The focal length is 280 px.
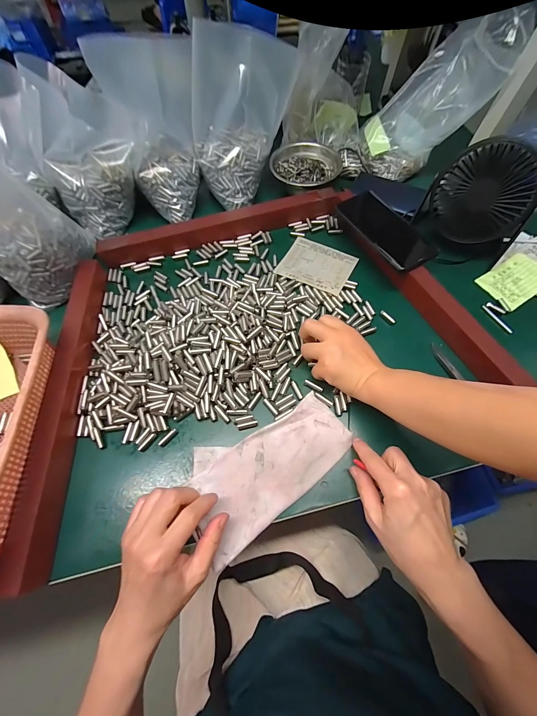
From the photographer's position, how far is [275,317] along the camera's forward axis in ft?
1.305

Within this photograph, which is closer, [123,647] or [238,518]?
[123,647]

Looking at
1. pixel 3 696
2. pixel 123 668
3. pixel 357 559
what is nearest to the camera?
pixel 123 668

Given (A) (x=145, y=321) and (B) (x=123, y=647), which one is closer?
(B) (x=123, y=647)

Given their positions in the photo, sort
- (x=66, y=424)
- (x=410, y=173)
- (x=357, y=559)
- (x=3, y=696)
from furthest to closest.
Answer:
(x=3, y=696)
(x=410, y=173)
(x=357, y=559)
(x=66, y=424)

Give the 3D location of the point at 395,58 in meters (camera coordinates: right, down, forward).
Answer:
(0.265, -0.623, 0.581)

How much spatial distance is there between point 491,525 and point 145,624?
1425mm

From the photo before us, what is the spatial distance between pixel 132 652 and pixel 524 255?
26.61 inches

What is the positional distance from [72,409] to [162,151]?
1.401ft

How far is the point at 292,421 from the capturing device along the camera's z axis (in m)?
0.335

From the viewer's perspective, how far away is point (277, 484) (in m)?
0.304

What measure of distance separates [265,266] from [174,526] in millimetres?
370

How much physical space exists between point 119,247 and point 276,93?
35.0 cm

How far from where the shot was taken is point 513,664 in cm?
21.1

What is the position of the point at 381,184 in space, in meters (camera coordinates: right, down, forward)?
(0.210, -0.321, 0.517)

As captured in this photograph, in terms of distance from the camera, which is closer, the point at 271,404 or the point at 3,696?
the point at 271,404

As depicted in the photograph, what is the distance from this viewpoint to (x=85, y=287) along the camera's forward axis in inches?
15.62

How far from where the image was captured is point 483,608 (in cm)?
22.2

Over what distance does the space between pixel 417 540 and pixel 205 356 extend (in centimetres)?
27.8

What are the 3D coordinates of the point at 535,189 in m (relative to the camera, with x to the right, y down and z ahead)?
(0.345, -0.219, 0.361)

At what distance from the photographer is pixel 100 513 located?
0.986ft

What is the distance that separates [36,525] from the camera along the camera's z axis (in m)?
0.270

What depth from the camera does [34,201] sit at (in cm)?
36.2
